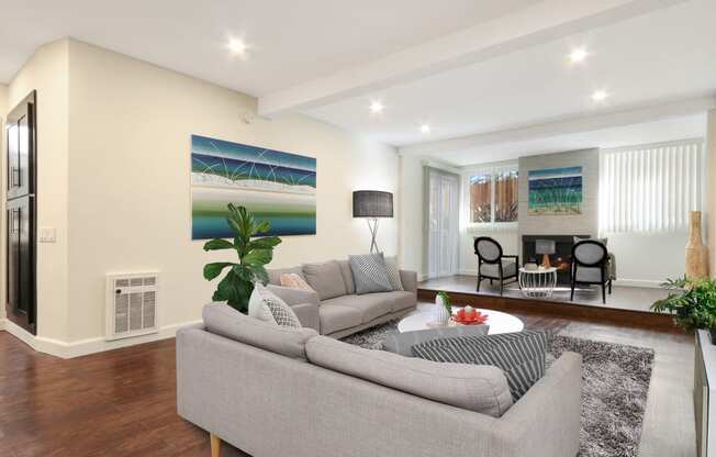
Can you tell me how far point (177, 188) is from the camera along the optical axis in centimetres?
400

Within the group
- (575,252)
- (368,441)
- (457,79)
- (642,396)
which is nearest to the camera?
(368,441)

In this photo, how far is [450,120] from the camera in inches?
217

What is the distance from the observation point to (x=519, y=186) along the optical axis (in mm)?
7738

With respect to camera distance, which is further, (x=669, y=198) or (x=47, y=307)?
(x=669, y=198)

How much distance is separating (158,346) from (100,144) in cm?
190

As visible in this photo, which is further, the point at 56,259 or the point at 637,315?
the point at 637,315

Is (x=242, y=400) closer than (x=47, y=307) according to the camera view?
Yes

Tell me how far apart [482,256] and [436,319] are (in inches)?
134

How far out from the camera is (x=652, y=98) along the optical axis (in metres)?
4.60

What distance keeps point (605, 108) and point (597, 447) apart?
4472mm

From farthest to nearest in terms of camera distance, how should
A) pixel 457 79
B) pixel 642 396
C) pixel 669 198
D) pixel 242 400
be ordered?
pixel 669 198 > pixel 457 79 > pixel 642 396 > pixel 242 400

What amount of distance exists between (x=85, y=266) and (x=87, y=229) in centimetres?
32

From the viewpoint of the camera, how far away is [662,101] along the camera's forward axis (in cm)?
470

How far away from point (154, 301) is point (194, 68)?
7.71 ft

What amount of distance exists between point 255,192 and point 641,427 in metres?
4.07

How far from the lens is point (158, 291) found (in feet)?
12.4

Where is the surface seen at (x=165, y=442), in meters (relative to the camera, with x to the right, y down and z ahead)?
(-0.99, 1.09, 1.98)

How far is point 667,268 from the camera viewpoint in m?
6.56

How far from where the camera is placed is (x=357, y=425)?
1.24 m

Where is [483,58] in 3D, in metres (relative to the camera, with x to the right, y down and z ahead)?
(1.04, -1.40, 3.20)

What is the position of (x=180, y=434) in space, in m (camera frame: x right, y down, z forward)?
(-0.94, 1.10, 2.06)

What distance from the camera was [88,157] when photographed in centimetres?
338
